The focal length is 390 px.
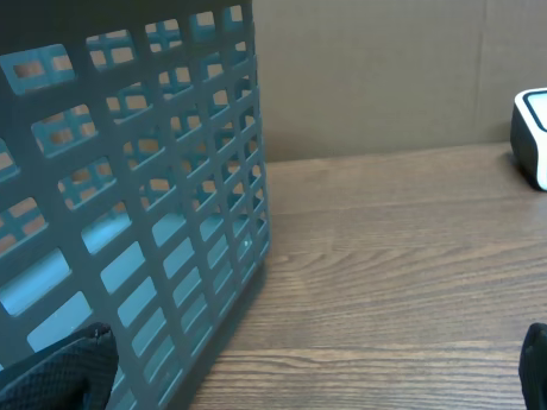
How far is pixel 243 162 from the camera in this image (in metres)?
0.29

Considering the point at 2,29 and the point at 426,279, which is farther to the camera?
the point at 426,279

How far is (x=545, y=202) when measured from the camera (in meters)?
0.40

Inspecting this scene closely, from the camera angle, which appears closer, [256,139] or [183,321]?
[183,321]

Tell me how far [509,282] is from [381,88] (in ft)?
1.14

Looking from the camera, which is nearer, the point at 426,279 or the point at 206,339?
the point at 206,339

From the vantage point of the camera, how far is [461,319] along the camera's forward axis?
0.29 m

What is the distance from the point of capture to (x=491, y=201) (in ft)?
1.40

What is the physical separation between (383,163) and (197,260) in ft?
1.30

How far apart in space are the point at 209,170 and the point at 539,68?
510 mm

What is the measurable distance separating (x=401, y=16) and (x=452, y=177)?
0.753 ft

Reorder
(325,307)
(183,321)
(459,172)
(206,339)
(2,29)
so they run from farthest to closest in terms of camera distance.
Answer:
(459,172) > (325,307) > (206,339) > (183,321) > (2,29)

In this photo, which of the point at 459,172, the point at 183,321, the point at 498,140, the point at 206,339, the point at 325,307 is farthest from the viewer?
the point at 498,140

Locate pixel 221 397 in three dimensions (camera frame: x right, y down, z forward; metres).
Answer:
(-0.037, 0.139, 0.282)

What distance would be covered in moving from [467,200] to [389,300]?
7.56 inches

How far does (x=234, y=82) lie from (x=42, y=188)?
0.14m

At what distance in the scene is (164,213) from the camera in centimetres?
21.2

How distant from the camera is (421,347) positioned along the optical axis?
0.921ft

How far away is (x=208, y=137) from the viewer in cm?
24.0

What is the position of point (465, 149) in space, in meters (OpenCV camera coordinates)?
(0.291, -0.085, 0.559)

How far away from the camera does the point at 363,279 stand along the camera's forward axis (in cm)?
35.8

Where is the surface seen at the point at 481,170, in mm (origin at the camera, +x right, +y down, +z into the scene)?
(280, -47, 495)

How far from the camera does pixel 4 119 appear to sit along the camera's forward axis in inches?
5.25
